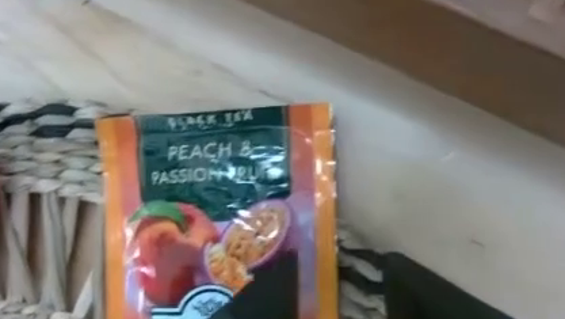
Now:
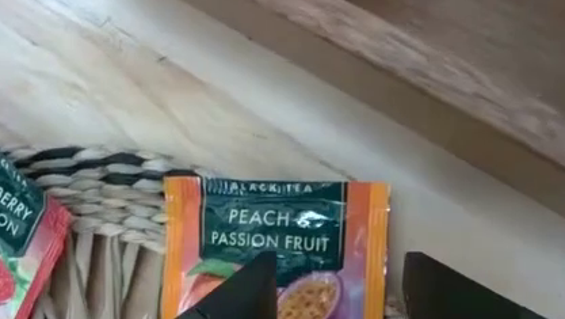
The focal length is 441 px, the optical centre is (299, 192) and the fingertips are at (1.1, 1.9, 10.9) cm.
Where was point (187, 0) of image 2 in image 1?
out of view
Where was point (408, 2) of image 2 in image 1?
out of view
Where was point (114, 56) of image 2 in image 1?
[33, 4]
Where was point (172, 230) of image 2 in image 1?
[110, 176]
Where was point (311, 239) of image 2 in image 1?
[255, 167]
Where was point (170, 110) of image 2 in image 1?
[98, 54]
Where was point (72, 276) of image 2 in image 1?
[9, 240]
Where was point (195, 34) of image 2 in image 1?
out of view
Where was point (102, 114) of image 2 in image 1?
[25, 66]
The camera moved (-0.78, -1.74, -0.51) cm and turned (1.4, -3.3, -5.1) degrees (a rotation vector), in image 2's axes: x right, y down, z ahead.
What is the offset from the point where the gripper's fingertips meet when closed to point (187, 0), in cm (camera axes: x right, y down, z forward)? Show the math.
Match in image 1: out of view, so can't triangulate
Depth ~ 14.7 cm
Right of the camera = (x - centre x) * depth / focal length = (187 - 299) * 14.7 / 441 = -3.7 cm
Down from the camera = (y - centre y) * depth / focal length = (0 - 192) * 14.7 / 441 = -6.4 cm
From the fingertips = (right, down, depth) - fingertips = (-3.7, -6.4, 14.7) - (1.1, 1.9, 10.9) = (-4.8, -8.3, 3.8) cm
Between the fingers? no
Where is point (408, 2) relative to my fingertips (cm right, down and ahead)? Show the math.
Match in image 1: out of view, so can't triangulate
Depth ~ 12.2 cm
Right of the camera = (x - centre x) * depth / focal length = (408 - 299) * 12.2 / 441 = 3.0 cm
Down from the camera = (y - centre y) * depth / focal length = (2 - 192) * 12.2 / 441 = -5.3 cm
From the fingertips = (right, down, depth) - fingertips = (3.0, -5.3, 12.2) - (1.1, 1.9, 10.9) = (1.9, -7.2, 1.3) cm
Between the fingers? no
